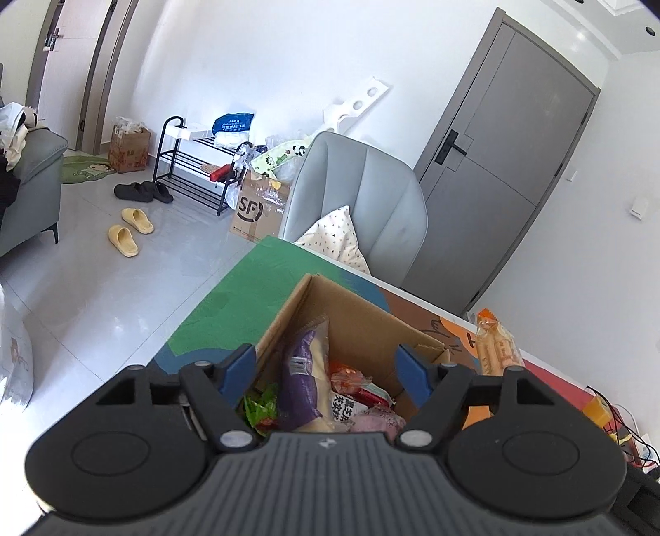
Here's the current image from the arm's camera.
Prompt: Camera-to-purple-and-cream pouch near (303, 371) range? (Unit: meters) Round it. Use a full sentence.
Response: The distance between the lens and the purple-and-cream pouch near (303, 371) is 0.2 m.

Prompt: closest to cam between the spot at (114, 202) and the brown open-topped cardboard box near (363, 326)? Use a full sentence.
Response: In the comparison between the spot at (114, 202) and the brown open-topped cardboard box near (363, 326), the closer to the camera is the brown open-topped cardboard box near (363, 326).

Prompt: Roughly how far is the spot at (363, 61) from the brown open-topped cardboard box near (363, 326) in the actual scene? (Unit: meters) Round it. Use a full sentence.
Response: Measured point to point, the spot at (363, 61) and the brown open-topped cardboard box near (363, 326) are 1.7 m apart.

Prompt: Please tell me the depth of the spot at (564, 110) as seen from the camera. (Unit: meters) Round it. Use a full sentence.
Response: The range from the camera to the spot at (564, 110) is 1.2 m.

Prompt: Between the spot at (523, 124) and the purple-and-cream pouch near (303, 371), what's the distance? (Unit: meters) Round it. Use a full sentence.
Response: The direct distance between the spot at (523, 124) and the purple-and-cream pouch near (303, 371) works out to 1.9 m.

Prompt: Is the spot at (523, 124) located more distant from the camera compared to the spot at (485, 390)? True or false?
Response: true

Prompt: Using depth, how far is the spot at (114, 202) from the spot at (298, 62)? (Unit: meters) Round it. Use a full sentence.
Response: The distance separating the spot at (114, 202) and the spot at (298, 62) is roughly 1.4 m.

